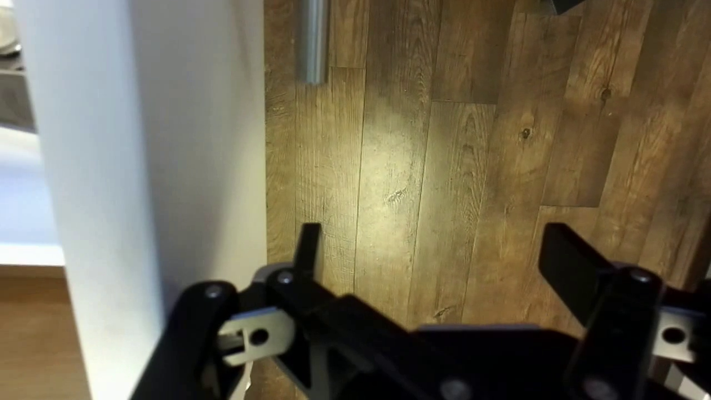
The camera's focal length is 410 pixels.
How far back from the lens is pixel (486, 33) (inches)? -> 34in.
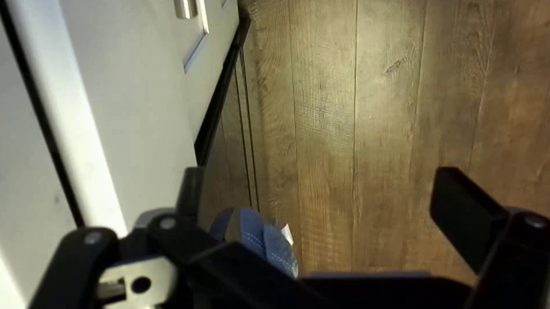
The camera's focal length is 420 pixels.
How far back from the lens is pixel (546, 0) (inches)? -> 37in.
